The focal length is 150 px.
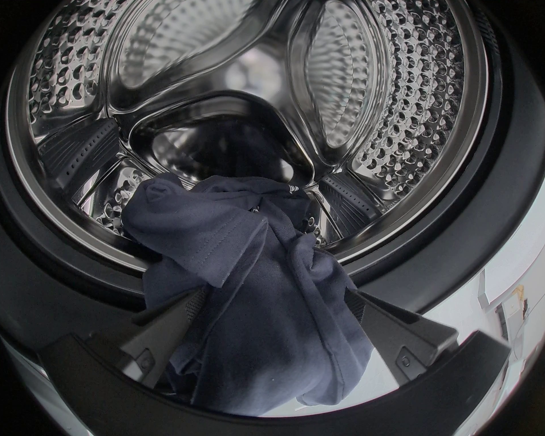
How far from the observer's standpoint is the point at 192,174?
281mm

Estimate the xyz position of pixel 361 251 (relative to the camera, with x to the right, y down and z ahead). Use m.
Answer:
(0.091, 0.034, 0.134)

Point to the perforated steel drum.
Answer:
[397,101]

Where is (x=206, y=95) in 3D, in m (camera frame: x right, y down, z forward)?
(-0.091, -0.170, 0.156)

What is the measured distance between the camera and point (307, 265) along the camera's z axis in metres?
0.114

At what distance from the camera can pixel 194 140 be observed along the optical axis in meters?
0.224

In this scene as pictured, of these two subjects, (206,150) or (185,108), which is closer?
(185,108)

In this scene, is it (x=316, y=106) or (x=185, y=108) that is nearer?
(x=185, y=108)

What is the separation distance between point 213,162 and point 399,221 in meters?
0.311

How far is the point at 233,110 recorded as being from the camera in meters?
0.185

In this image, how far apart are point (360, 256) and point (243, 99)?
0.247 m

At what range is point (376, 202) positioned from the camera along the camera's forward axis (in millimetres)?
218

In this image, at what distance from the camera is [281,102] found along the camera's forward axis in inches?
7.37

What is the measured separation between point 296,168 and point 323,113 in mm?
123

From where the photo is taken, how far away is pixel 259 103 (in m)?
0.180

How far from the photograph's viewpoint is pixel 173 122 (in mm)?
179

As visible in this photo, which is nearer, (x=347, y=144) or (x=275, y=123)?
(x=275, y=123)

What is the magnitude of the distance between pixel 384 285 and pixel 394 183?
0.596 feet
